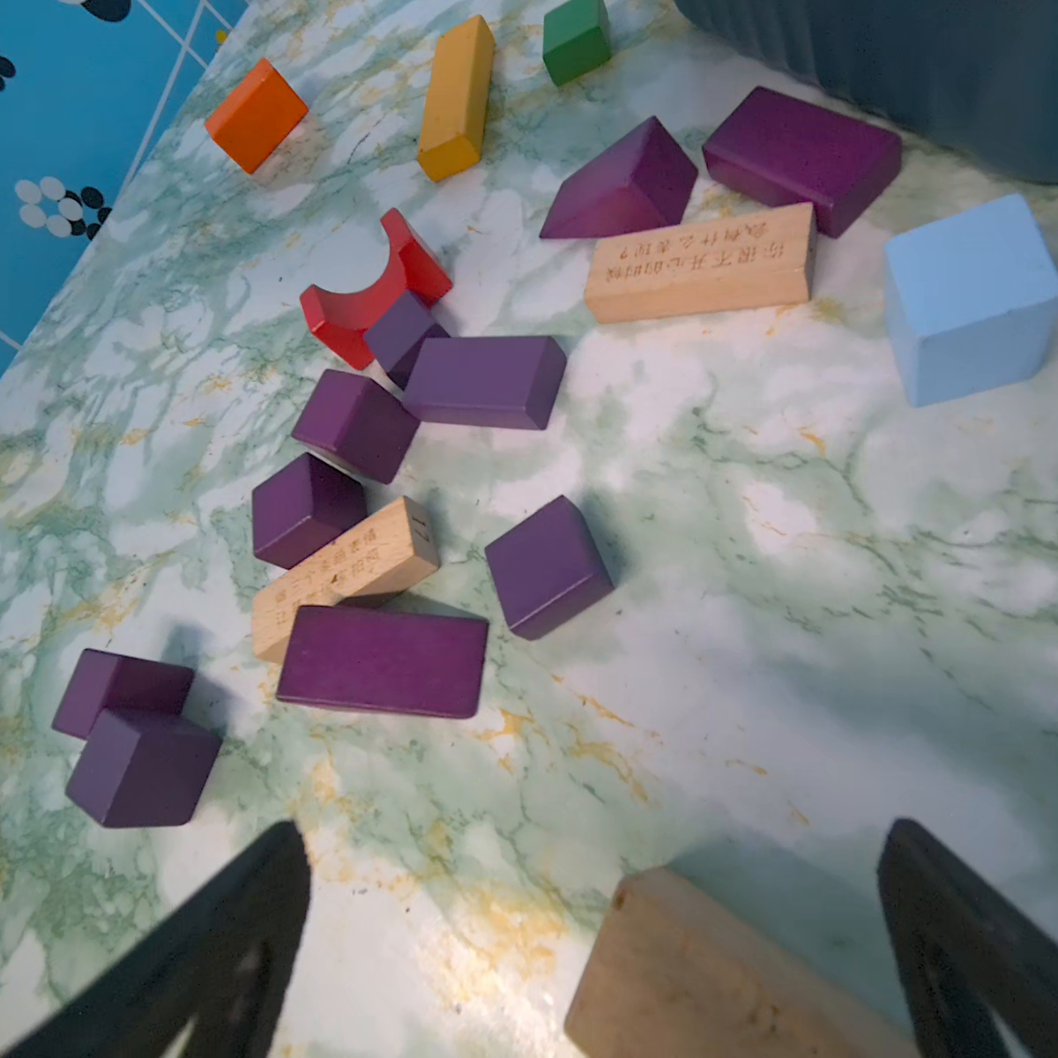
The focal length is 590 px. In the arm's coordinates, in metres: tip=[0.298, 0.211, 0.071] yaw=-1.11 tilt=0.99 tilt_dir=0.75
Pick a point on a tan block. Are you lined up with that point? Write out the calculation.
Tan block: at (696, 972)
Spot straight below the gripper: (678, 849)
Gap right in the image ≈ 0.010 m
Gap up in the image ≈ -0.018 m
Image right, in the arm's axes = (cos(yaw), sin(yaw)) = (cos(-1.11), sin(-1.11)) = (0.445, -0.896)
Image up, in the arm's axes = (-sin(yaw), cos(yaw)) = (0.896, 0.445)
Move = gap right × image right + gap up × image up = 0.010 × (0.445, -0.896) + (-0.018) × (0.896, 0.445) = (-0.012, -0.017) m
Target = tip + move = (0.298, 0.211) + (-0.012, -0.017) = (0.286, 0.194) m
Distance to move = √((-0.012)² + (-0.017)²) = 0.021 m
Lined up (within 0.02 m)? 0.021 ≥ 0.02, so no
